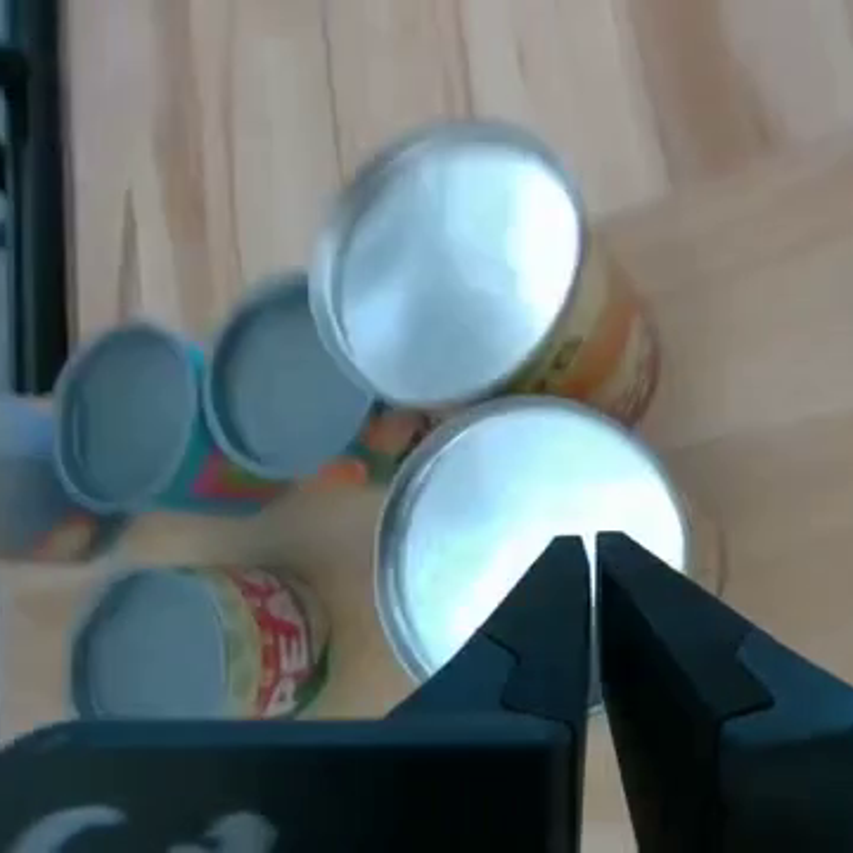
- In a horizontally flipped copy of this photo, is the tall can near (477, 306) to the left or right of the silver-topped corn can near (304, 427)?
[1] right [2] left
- 2
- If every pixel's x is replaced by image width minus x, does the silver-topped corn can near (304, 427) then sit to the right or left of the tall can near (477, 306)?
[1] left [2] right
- 2
